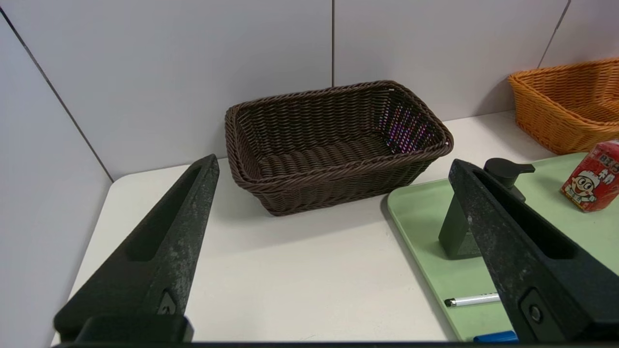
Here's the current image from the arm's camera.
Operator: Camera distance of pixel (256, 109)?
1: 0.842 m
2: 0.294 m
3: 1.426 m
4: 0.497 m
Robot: 4: 0.497 m
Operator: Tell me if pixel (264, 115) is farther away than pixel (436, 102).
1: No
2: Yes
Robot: 1: No
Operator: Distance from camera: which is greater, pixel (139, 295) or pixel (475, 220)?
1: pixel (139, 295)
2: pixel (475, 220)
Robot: 2: pixel (475, 220)
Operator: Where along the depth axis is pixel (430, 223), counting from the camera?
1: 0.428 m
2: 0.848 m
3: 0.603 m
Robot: 1: 0.428 m
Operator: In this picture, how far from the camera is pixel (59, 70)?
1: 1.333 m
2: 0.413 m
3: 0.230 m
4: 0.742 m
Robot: 2: 0.413 m
